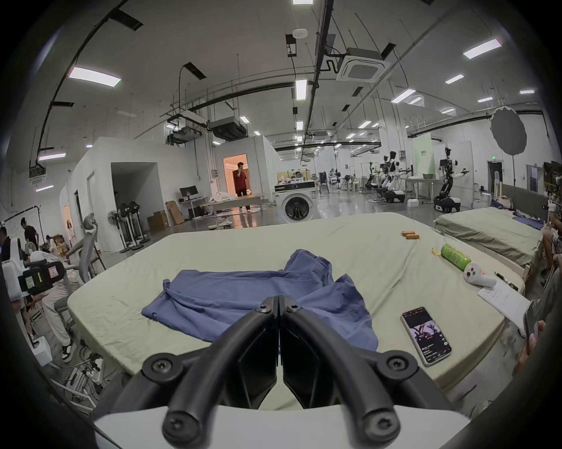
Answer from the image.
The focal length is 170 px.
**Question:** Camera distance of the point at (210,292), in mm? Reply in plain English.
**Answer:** Along the camera's viewing axis, the point at (210,292) is 499mm out.

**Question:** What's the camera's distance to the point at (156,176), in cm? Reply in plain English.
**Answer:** Measured from the camera, the point at (156,176) is 463.2cm away.

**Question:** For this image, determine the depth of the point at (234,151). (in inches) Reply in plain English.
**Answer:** The range from the camera to the point at (234,151) is 272.6in.

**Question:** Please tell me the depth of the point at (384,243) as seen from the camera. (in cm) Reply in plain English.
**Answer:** From the viewpoint of this photo, the point at (384,243) is 67.0cm away.

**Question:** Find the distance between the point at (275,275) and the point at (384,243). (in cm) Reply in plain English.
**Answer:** As the crow flies, the point at (275,275) to the point at (384,243) is 51.8cm.

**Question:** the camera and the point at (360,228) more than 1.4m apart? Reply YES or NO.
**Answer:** NO

